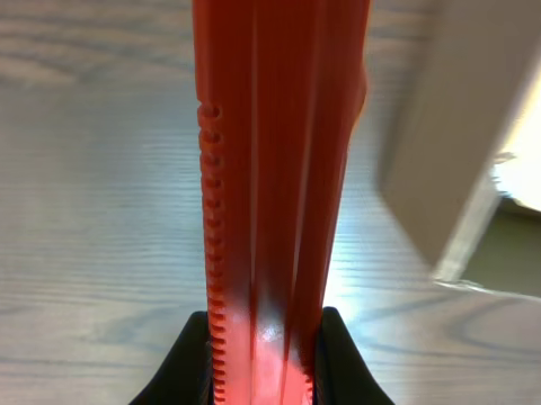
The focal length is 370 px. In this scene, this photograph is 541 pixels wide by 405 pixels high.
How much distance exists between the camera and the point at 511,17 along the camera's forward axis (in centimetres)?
15.4

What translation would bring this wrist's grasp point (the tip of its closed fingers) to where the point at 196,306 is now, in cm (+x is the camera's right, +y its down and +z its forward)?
(-5.7, 5.4, 21.2)

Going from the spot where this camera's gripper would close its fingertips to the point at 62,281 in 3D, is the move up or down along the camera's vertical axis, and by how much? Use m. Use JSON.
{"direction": "down", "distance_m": 0.031}

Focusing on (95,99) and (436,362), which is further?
(436,362)

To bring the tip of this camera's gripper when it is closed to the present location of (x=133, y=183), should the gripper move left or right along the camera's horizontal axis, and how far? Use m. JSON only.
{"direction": "left", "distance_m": 0.091}

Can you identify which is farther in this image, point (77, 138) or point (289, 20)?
point (77, 138)

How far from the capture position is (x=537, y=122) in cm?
14.1

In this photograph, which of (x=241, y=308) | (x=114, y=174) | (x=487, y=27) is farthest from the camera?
(x=114, y=174)

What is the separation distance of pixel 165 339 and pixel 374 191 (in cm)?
22.0

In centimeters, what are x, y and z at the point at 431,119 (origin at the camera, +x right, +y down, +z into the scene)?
(9.0, -4.7, 21.0)

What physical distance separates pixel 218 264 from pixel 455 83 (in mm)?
176

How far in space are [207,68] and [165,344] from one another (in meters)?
0.324

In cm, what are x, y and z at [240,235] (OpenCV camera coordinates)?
(-0.5, 0.6, 6.4)

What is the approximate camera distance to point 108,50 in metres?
0.214

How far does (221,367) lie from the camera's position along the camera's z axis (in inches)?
3.03

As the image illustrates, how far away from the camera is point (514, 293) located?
0.615 ft

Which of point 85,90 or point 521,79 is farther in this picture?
point 85,90

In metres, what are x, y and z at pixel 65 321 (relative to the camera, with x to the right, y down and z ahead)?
(-0.178, 0.103, 0.307)

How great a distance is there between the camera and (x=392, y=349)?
1.123 ft

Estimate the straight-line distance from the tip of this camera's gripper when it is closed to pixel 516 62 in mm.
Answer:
144

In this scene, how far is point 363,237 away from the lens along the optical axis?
28.4cm

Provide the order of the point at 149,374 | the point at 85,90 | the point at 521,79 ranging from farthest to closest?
the point at 149,374 > the point at 85,90 > the point at 521,79

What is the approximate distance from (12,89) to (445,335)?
0.392m

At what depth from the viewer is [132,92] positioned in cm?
22.6

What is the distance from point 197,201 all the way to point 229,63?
21.9 centimetres

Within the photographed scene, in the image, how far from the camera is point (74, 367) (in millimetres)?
333

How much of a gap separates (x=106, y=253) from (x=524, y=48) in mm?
280
